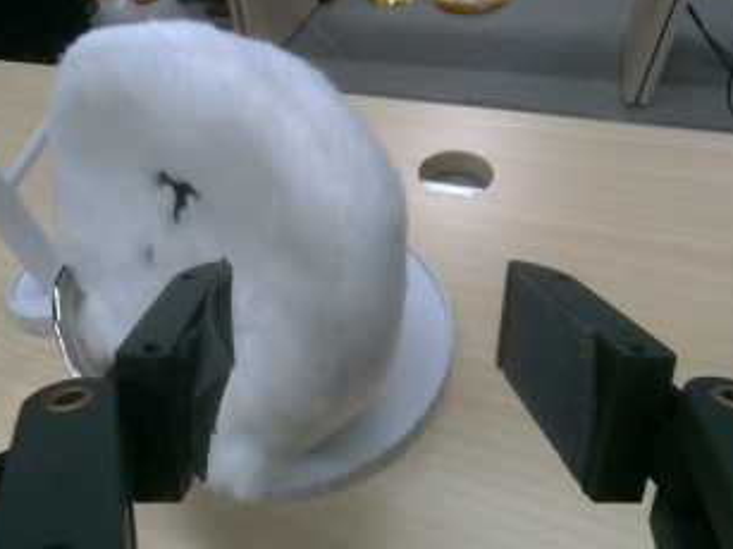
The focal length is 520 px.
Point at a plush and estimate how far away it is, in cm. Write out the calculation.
Pixel: (232, 216)
Opposite edges: (218, 29), (249, 501)
Size in pixels = √((249 - 218)² + (501 - 29)²) = 473 px
Real size ≈ 12.9 cm
Depth = focal length · real size / size in pixels = 520 · 12.9 / 473 = 14.2 cm
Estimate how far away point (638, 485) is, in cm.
7.1
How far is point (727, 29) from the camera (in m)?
1.611
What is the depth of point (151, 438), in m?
0.069
